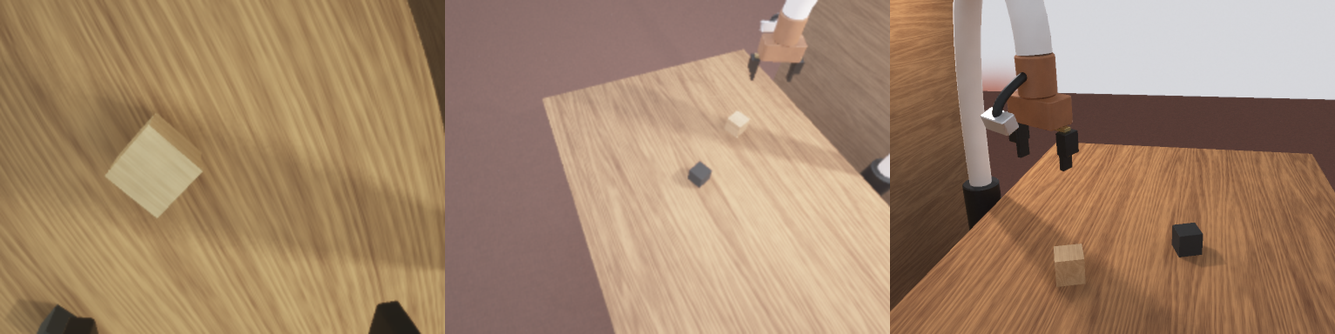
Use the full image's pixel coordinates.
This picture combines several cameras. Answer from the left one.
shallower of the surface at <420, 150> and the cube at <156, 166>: cube at <156, 166>
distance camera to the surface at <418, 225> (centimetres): 34
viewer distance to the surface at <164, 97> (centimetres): 28
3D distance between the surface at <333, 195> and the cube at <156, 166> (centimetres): 17
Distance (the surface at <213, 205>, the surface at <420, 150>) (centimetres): 21
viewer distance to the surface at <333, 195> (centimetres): 32
